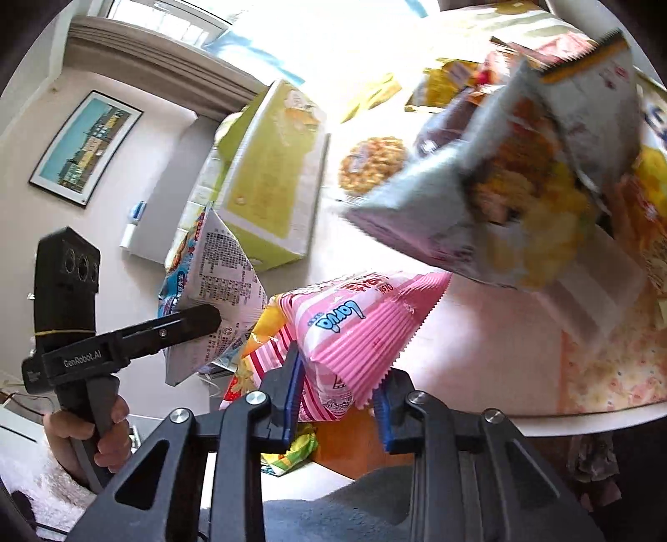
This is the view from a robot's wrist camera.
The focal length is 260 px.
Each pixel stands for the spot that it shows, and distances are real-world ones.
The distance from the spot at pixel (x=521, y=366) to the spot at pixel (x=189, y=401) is one hundred fifty-three centimetres.
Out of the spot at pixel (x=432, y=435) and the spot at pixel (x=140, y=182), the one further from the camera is the spot at pixel (x=140, y=182).
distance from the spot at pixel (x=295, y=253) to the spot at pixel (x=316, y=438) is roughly one hundred ten centimetres
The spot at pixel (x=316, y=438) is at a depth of one hundred eight centimetres.
